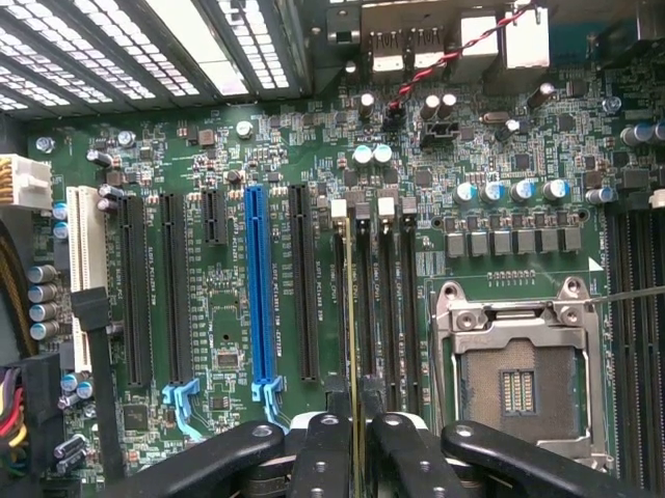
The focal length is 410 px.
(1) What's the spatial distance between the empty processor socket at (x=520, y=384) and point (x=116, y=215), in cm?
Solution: 20.6 cm.
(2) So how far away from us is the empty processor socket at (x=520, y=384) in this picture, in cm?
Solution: 18.5 cm.
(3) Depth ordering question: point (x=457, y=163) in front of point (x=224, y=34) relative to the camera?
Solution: Nope.
